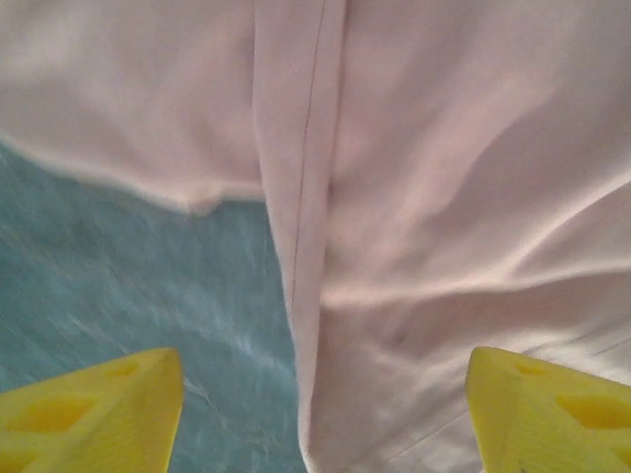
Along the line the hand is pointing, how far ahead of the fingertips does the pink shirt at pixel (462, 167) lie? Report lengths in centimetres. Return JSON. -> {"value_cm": 9.1}
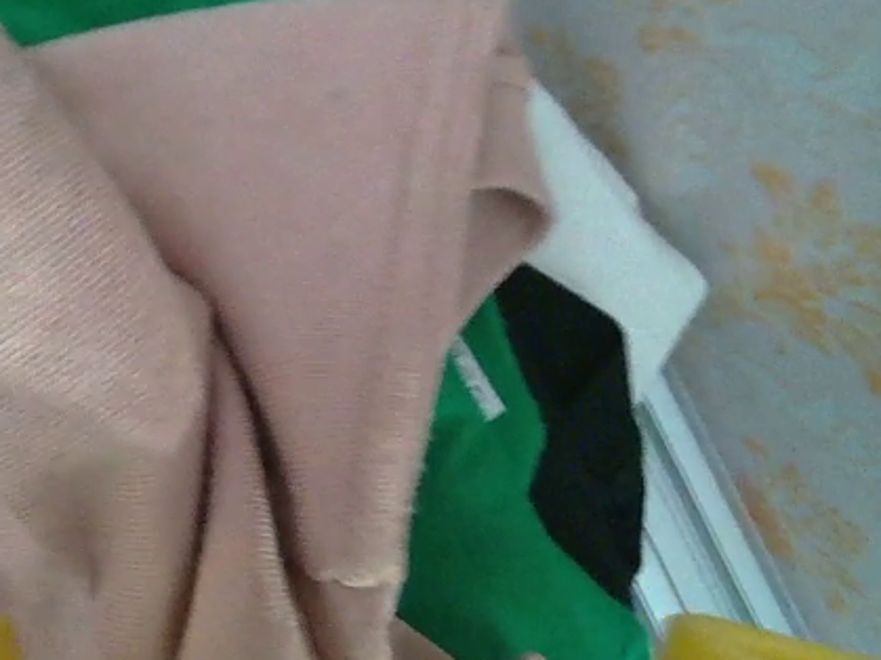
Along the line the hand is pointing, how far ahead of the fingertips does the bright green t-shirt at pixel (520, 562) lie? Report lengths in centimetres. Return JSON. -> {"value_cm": 4.8}
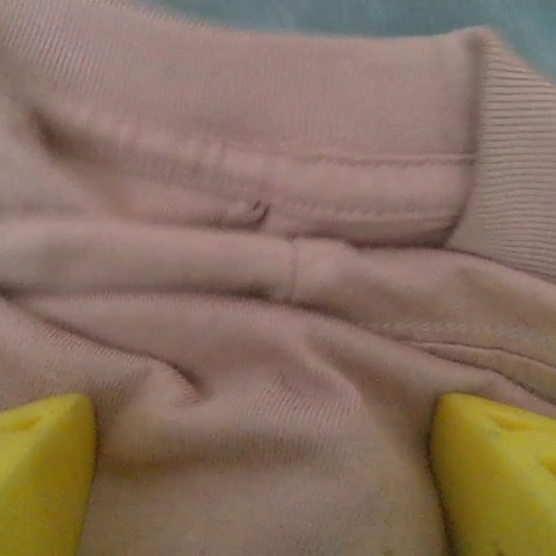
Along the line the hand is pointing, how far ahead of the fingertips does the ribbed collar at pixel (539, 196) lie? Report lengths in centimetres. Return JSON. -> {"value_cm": 1.0}
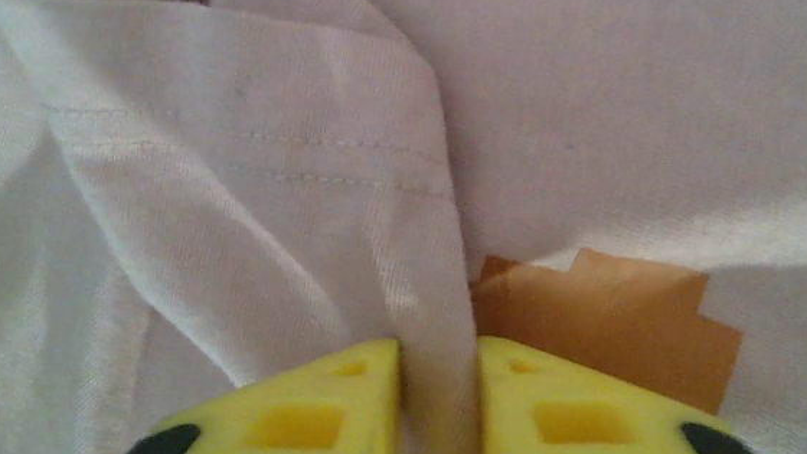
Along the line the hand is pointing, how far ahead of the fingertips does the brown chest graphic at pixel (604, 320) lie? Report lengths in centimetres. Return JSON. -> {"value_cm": 0.5}
